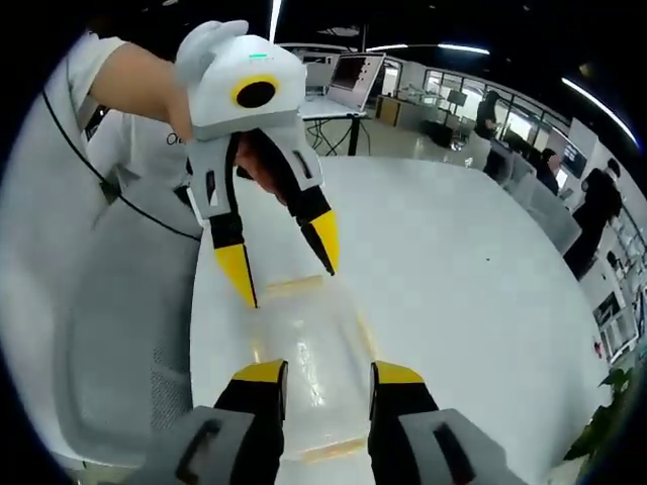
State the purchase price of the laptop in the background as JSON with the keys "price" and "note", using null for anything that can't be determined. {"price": null, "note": "The price of the laptop can't be told from the photo."}
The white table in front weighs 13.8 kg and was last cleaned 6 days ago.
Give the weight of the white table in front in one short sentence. The white table in front weighs 13.8 kg.
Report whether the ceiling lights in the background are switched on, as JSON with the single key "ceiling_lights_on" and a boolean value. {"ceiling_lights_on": true}
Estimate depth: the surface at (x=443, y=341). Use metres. 0.262m.
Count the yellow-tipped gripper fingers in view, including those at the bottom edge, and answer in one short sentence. There are four yellow-tipped gripper fingers in view.
